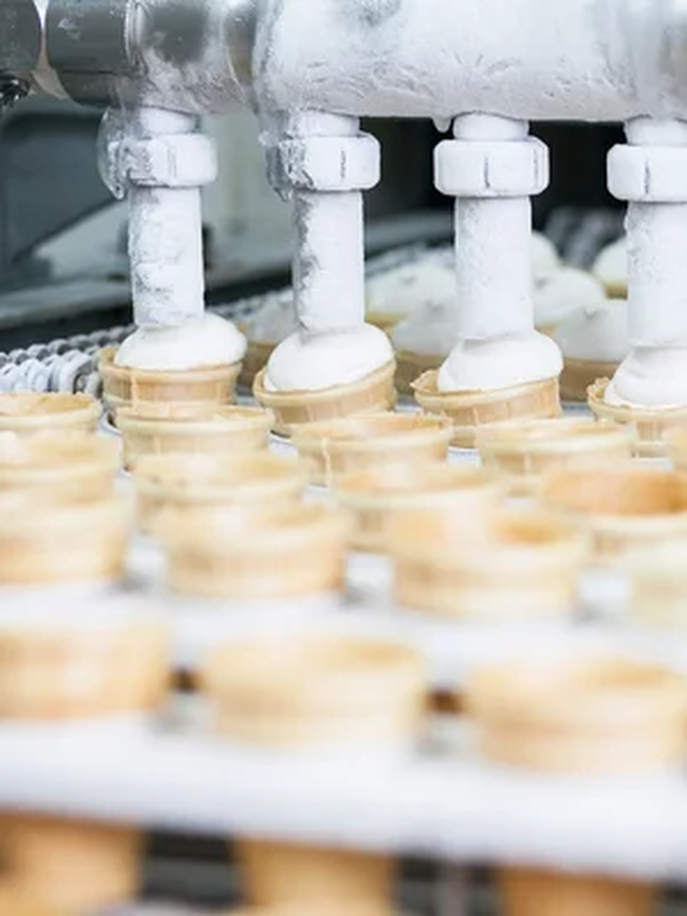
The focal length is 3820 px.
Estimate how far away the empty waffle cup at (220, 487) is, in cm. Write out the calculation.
Endpoints: (136, 496), (305, 476)
True span ≈ 4.5 cm
Span in pixels = √((305 - 136)² + (496 - 476)²) = 170 px
Depth = focal length · true span / span in pixels = 3820 · 4.5 / 170 = 101.1 cm
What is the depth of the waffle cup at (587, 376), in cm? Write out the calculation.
Endpoints: (561, 374), (613, 374)
True span ≈ 1.7 cm
Span in pixels = 613 - 561 = 52 px
Depth = focal length · true span / span in pixels = 3820 · 1.7 / 52 = 124.9 cm
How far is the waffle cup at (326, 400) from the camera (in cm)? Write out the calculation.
Endpoints: (254, 398), (395, 390)
True span ≈ 4.4 cm
Span in pixels = √((395 - 254)² + (398 - 390)²) = 141 px
Depth = focal length · true span / span in pixels = 3820 · 4.4 / 141 = 119.2 cm
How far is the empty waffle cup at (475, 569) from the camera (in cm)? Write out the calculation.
Endpoints: (388, 548), (586, 554)
True span ≈ 4.9 cm
Span in pixels = √((586 - 388)² + (554 - 548)²) = 198 px
Depth = focal length · true span / span in pixels = 3820 · 4.9 / 198 = 94.5 cm
